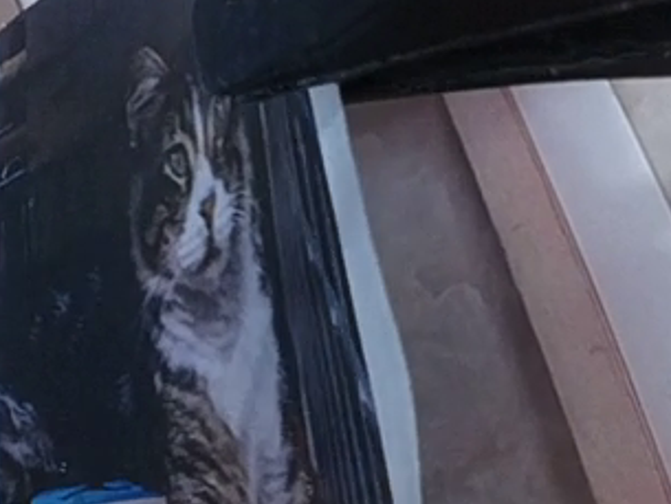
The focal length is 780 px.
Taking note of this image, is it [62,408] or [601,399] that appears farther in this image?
[62,408]

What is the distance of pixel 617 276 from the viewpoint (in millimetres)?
189

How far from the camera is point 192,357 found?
0.804ft

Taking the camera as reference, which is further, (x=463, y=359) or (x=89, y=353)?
(x=89, y=353)

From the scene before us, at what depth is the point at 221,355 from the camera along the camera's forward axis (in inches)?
9.40

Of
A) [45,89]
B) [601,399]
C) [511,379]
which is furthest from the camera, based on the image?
[45,89]

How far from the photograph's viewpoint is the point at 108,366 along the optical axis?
0.264 meters

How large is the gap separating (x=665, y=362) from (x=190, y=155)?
16.6cm

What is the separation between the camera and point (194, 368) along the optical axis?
0.243m

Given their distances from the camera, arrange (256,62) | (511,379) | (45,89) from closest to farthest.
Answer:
1. (256,62)
2. (511,379)
3. (45,89)

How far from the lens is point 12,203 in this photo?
1.024 ft

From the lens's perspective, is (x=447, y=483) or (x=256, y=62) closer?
(x=256, y=62)

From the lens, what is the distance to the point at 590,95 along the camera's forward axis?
201mm

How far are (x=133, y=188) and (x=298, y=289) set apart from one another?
85mm

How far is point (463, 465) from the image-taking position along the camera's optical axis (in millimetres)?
201

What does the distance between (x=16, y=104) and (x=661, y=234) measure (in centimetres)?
27.2

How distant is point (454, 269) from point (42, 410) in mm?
168

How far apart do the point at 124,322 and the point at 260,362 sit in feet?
0.201

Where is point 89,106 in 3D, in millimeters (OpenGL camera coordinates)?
(-99, 57, -297)

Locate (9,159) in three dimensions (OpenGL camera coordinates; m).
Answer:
(-0.143, 0.040, -0.319)

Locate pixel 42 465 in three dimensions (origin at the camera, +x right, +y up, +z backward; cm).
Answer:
(-11.2, -8.1, -27.4)

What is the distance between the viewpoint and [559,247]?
0.189 metres

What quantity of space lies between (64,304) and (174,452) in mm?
78
